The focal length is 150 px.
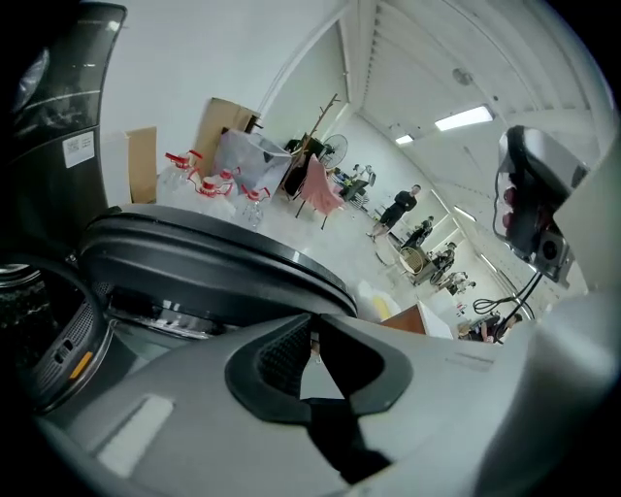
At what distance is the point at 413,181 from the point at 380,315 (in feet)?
16.467

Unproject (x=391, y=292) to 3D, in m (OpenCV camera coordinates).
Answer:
(1.392, 0.825, 2.320)

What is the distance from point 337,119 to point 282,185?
315.0 cm

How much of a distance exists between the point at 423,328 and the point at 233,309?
1.040 metres

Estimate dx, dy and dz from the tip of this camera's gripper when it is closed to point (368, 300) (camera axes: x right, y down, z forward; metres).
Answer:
(0.528, 0.469, 1.188)

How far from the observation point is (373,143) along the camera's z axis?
3.852 metres

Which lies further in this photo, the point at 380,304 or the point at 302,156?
the point at 302,156

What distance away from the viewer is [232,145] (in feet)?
2.977

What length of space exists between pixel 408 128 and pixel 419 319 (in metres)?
4.173

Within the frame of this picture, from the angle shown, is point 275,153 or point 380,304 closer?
point 275,153

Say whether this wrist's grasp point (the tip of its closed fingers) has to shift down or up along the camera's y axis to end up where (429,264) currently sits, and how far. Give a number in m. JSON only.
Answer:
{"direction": "down", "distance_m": 0.449}

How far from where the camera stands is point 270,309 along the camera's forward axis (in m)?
0.090

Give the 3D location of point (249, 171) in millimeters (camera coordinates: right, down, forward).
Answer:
(-465, -559, 987)

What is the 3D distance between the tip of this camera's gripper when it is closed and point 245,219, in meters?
0.872

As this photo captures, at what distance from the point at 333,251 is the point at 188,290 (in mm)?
2050

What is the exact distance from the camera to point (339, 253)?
214.6 cm

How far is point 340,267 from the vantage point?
1.938m

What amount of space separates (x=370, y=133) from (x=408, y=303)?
476.5 cm

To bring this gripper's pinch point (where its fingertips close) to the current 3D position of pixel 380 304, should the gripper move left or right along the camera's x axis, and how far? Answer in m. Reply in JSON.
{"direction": "right", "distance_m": 0.760}

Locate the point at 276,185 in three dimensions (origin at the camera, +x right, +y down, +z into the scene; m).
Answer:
(-0.368, -0.616, 1.428)

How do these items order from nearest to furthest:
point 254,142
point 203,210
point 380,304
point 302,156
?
point 203,210
point 254,142
point 380,304
point 302,156

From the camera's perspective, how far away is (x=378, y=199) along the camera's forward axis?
4744 millimetres

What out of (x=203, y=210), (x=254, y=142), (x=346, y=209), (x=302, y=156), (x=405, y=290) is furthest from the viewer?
(x=346, y=209)

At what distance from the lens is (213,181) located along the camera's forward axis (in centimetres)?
54.0

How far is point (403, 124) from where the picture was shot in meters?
2.641

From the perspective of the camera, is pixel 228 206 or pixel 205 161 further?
pixel 205 161

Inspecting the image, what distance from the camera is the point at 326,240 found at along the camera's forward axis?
218.7 centimetres
